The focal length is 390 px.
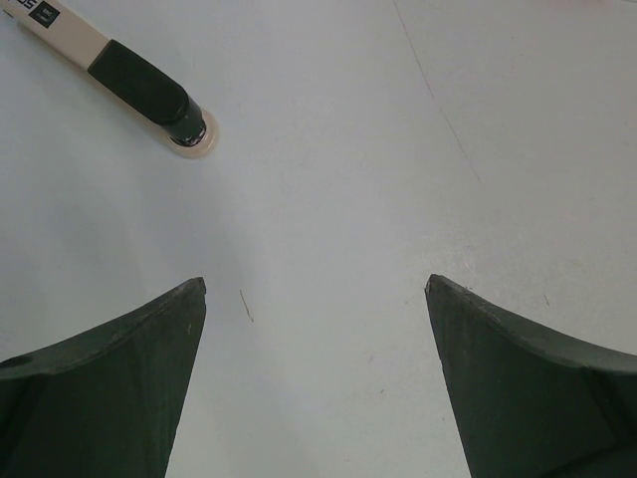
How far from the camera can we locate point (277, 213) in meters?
0.296

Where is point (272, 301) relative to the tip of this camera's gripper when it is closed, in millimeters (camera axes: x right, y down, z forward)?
(-36, 27, 145)

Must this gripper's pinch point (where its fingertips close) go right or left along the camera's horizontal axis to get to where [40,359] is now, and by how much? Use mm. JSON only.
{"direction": "left", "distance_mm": 59}

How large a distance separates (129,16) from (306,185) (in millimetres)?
179

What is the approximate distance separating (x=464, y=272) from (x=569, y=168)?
12.3 cm

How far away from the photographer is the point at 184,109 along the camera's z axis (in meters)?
0.236

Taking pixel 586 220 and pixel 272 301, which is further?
pixel 586 220

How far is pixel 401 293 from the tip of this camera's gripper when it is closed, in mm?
168

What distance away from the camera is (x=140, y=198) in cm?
28.7

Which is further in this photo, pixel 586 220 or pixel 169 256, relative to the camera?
pixel 586 220

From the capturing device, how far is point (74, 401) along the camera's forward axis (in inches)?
2.83

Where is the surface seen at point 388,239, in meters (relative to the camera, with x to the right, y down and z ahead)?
(0.052, -0.002, 0.303)

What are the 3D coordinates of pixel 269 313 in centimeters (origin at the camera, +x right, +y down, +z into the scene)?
(-4.0, 5.4, 29.4)

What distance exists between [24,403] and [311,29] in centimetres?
30.3

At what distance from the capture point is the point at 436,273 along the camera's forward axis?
0.305 meters

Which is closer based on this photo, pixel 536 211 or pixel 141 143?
pixel 141 143

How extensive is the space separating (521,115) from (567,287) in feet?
0.477

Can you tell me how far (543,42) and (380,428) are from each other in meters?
0.335

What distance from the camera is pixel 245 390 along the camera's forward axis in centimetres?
29.2

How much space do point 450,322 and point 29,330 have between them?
11.68 inches

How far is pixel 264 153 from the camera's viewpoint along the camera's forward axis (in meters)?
0.295

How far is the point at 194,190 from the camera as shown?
290 millimetres

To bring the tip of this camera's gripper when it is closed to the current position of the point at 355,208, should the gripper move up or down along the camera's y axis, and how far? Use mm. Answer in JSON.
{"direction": "up", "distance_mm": 44}

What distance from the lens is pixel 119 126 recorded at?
0.285 meters

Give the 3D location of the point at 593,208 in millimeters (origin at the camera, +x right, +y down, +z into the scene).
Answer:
(224, -28, 318)
